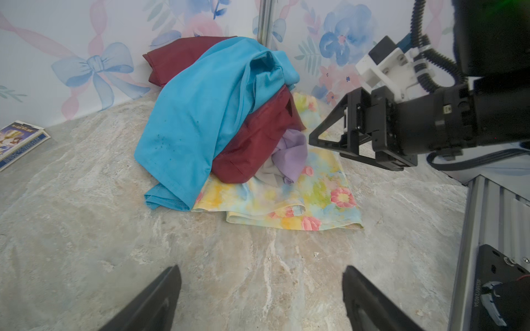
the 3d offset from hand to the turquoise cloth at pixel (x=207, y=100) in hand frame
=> 3.5 inches to the left / 1.8 inches up / 10.8 inches forward
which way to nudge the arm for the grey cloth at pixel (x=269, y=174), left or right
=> right
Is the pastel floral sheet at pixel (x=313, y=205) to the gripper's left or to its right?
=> right
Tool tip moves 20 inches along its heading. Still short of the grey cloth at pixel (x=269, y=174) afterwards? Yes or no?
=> no
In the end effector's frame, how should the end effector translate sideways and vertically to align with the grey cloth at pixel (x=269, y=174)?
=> 0.8 inches to the right / 2.9 inches down
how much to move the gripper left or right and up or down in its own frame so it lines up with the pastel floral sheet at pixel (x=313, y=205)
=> 3.9 inches to the right / 4.6 inches down
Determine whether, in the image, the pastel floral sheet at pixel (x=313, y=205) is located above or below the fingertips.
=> above
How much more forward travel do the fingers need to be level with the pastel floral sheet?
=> 8.4 inches
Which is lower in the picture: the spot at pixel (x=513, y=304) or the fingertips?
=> the spot at pixel (x=513, y=304)
